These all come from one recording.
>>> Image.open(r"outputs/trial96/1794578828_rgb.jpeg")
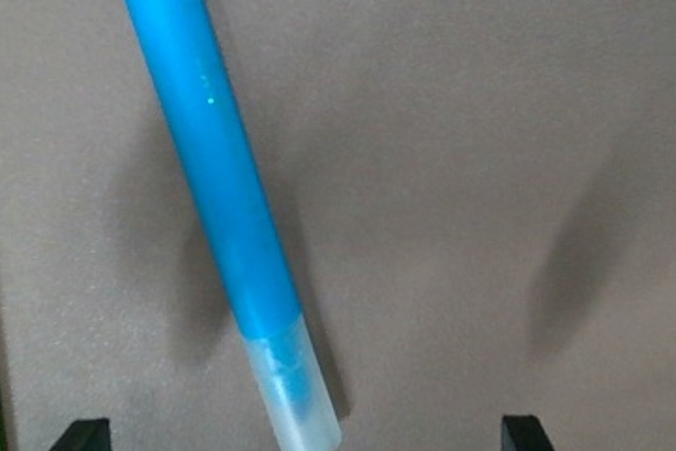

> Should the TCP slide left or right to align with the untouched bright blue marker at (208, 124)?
left
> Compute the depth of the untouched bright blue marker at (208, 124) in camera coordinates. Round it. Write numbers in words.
fifteen centimetres
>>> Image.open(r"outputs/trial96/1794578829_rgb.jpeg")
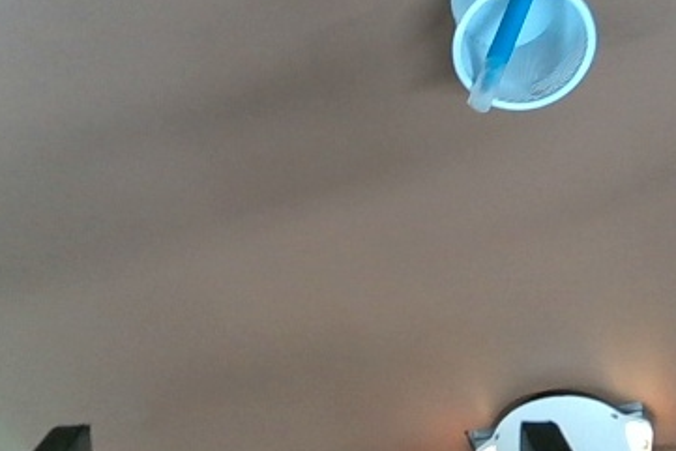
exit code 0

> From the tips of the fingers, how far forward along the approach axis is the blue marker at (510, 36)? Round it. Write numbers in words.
thirty-four centimetres
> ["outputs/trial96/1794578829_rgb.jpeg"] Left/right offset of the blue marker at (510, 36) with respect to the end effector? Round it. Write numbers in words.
right by twelve centimetres
